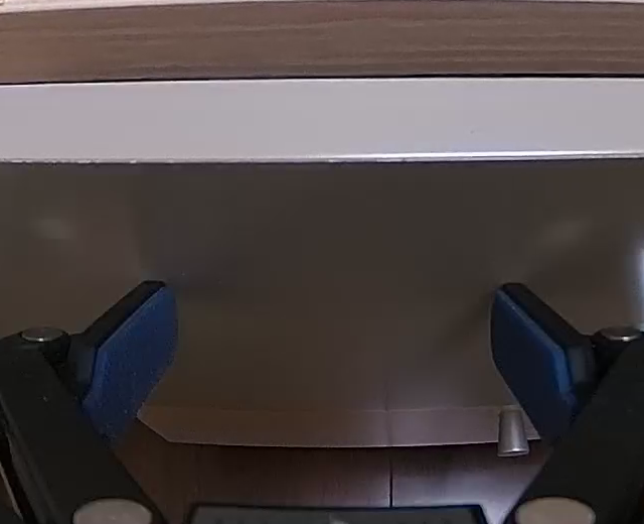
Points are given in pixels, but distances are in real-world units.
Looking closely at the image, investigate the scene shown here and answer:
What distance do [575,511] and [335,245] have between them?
66 millimetres

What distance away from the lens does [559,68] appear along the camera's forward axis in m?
0.138

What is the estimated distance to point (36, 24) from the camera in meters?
0.132

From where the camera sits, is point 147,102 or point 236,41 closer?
point 147,102

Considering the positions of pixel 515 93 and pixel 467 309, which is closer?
pixel 515 93

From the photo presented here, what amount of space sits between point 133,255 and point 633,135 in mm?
85

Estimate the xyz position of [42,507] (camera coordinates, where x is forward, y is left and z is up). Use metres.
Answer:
(0.070, 0.028, -0.026)

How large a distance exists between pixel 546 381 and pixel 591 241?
28 millimetres

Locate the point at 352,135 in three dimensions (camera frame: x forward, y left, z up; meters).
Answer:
(0.101, -0.004, 0.017)

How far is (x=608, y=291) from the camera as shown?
0.140 meters

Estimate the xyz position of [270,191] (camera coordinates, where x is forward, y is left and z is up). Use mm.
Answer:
(108, 7, 10)

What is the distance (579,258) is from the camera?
12.6 centimetres

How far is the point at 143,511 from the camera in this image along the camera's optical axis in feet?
0.222

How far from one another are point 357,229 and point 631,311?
0.229 ft

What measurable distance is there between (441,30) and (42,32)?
7.7 cm

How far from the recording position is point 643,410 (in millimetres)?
81

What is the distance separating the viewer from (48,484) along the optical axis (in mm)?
71

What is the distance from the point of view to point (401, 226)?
11.6 cm

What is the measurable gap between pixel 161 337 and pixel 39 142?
0.133ft

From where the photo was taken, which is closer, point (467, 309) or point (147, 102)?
point (147, 102)

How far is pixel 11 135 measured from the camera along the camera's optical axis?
10.6cm
